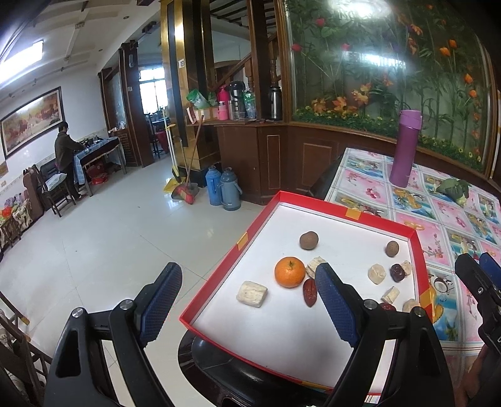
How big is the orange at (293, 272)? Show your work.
Actual size ≈ 3.4 cm
Endpoints: (274, 272), (305, 272)
Apparent size = 305 - 274 = 31 px
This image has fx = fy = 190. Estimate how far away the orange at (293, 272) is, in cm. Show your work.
Distance = focal length * actual size / apparent size = 190 * 3.4 / 31 = 20.8 cm
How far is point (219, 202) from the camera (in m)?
1.798
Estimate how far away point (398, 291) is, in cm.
16.2
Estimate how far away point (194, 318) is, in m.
0.173
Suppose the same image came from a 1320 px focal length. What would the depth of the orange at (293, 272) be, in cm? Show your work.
Distance = focal length * actual size / apparent size = 1320 * 3.4 / 31 = 144.8 cm
